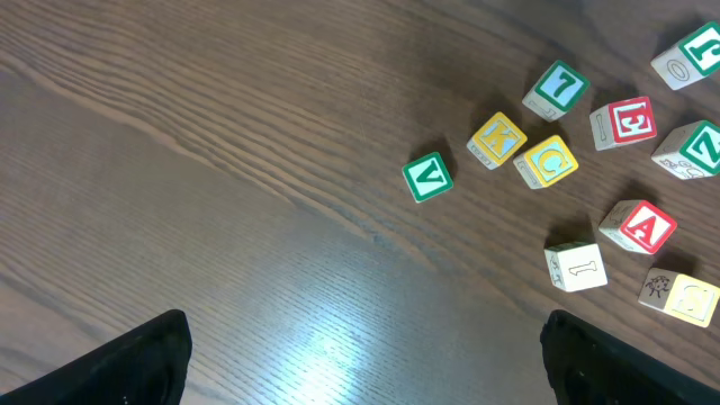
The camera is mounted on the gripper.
A lid slides in horizontally and hides the pale block seen at x=576, y=266 only after hiding the green-lettered cube seen at x=425, y=173. From which side of the image does it enter: left or right? -> Left
Shifting the pale block seen at x=576, y=266 which way, left or right in the camera view, would widen the horizontal gap between it and the green-lettered cube seen at x=425, y=173? -> Right
